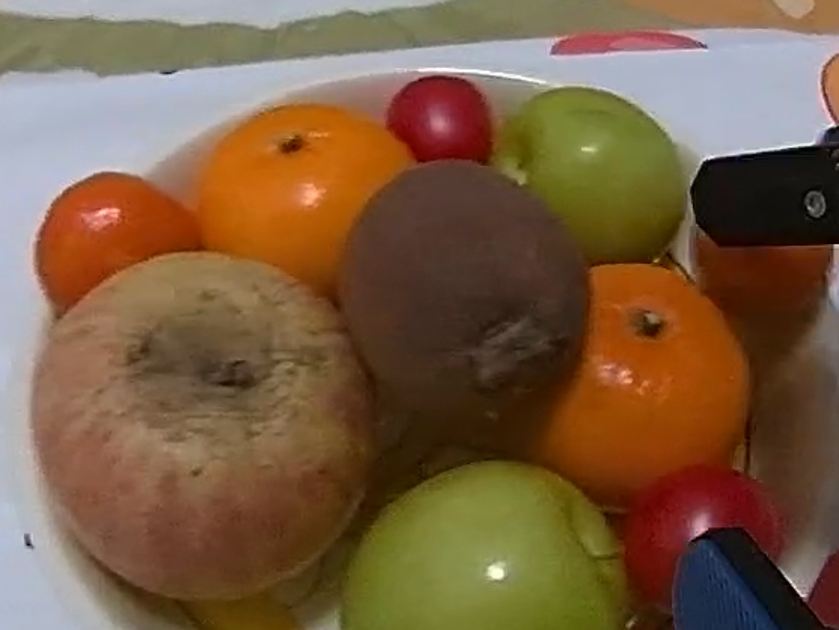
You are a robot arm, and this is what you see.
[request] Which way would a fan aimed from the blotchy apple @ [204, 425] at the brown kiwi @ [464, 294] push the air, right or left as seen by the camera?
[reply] Right
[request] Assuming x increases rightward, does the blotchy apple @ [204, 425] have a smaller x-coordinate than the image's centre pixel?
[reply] Yes
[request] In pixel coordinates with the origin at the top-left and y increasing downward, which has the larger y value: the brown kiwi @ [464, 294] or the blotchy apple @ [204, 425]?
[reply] The blotchy apple
